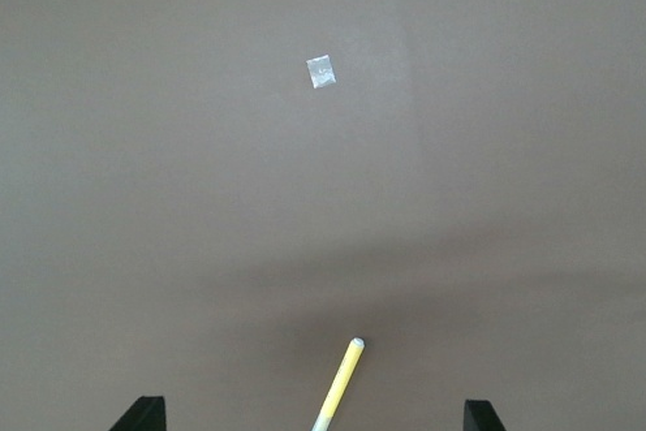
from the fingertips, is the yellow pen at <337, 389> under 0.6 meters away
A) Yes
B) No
A) Yes
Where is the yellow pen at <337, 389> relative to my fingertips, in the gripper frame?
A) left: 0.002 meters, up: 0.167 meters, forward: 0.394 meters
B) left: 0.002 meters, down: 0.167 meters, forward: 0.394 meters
B) left: 0.002 meters, down: 0.167 meters, forward: 0.394 meters
